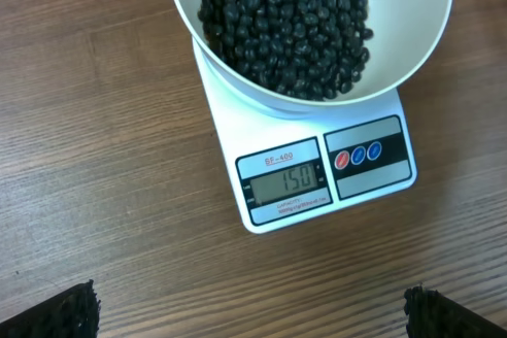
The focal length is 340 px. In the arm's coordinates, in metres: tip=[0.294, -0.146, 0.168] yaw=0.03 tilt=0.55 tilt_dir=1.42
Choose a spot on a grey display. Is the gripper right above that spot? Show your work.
Grey display: at (293, 180)
Spot straight below the gripper: (235, 245)
Error right in the picture ≈ 0.045 m
Error up in the picture ≈ 0.052 m
Picture right, in the arm's axes = (cos(yaw), sin(yaw)) = (cos(0.03), sin(0.03)) = (1.000, 0.030)
Picture up, in the arm's axes = (-sin(yaw), cos(yaw)) = (-0.030, 1.000)
Move = error right × picture right + error up × picture up = 0.045 × (1.000, 0.030) + 0.052 × (-0.030, 1.000) = (0.043, 0.053) m
Goal = tip + move = (0.294, -0.146) + (0.043, 0.053) = (0.337, -0.093) m
Distance to move = √(0.043² + 0.053²) = 0.068 m
Lined up (within 0.02 m)? 0.068 ≥ 0.02, so no
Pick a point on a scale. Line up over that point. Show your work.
Scale: at (315, 164)
Spot straight below the gripper: (235, 245)
Error right in the picture ≈ 0.062 m
Error up in the picture ≈ 0.065 m
Picture right, in the arm's axes = (cos(yaw), sin(yaw)) = (cos(0.03), sin(0.03)) = (1.000, 0.030)
Picture up, in the arm's axes = (-sin(yaw), cos(yaw)) = (-0.030, 1.000)
Move = error right × picture right + error up × picture up = 0.062 × (1.000, 0.030) + 0.065 × (-0.030, 1.000) = (0.060, 0.067) m
Goal = tip + move = (0.294, -0.146) + (0.060, 0.067) = (0.354, -0.079) m
Distance to move = √(0.060² + 0.067²) = 0.090 m
Lined up before moving (within 0.02 m)? 0.090 ≥ 0.02, so no
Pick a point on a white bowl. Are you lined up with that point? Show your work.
White bowl: at (407, 22)
Spot straight below the gripper: (235, 245)
Error right in the picture ≈ 0.112 m
Error up in the picture ≈ 0.155 m
Picture right, in the arm's axes = (cos(yaw), sin(yaw)) = (cos(0.03), sin(0.03)) = (1.000, 0.030)
Picture up, in the arm's axes = (-sin(yaw), cos(yaw)) = (-0.030, 1.000)
Move = error right × picture right + error up × picture up = 0.112 × (1.000, 0.030) + 0.155 × (-0.030, 1.000) = (0.107, 0.158) m
Goal = tip + move = (0.294, -0.146) + (0.107, 0.158) = (0.401, 0.012) m
Distance to move = √(0.107² + 0.158²) = 0.191 m
Lined up (within 0.02 m)? 0.191 ≥ 0.02, so no
